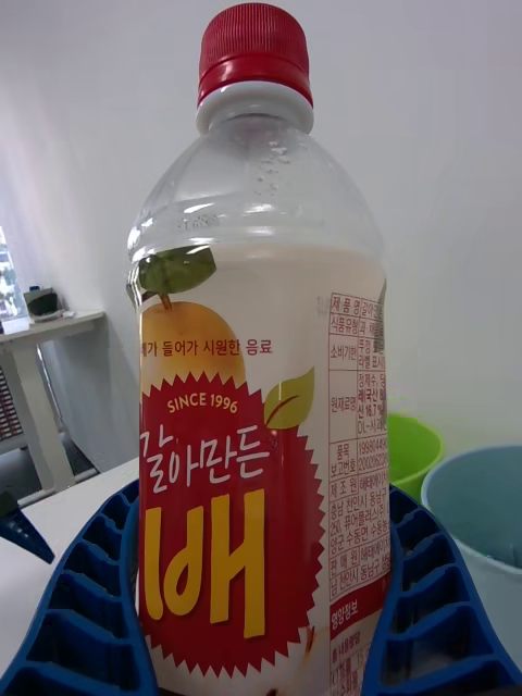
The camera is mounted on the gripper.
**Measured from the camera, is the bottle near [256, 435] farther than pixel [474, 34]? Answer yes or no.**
No.

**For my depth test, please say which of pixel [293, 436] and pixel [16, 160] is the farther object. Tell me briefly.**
Pixel [16, 160] is farther.

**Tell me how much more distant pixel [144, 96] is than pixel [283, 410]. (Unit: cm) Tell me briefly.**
Pixel [144, 96] sits 90 cm further back.

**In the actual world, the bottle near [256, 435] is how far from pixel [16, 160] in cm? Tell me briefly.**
Around 237 cm.

